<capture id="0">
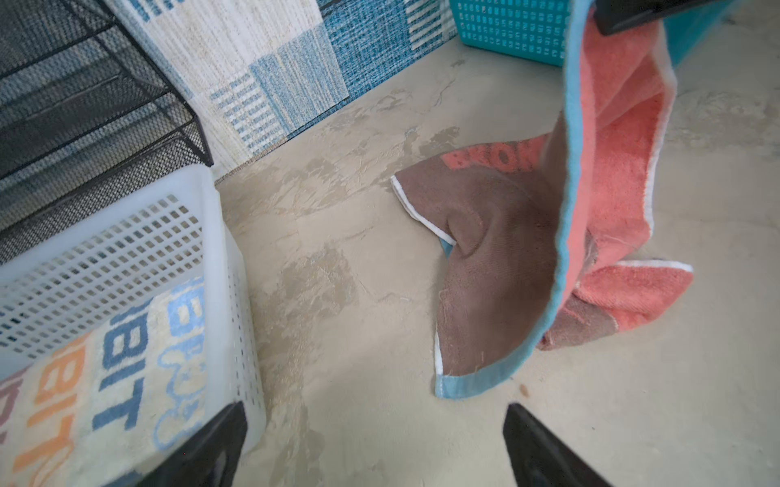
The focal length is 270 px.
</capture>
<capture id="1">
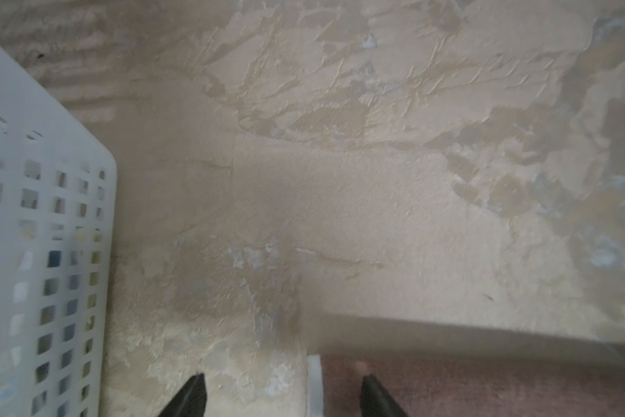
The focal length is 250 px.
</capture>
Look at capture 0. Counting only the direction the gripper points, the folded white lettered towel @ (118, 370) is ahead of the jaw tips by 98 millimeters.
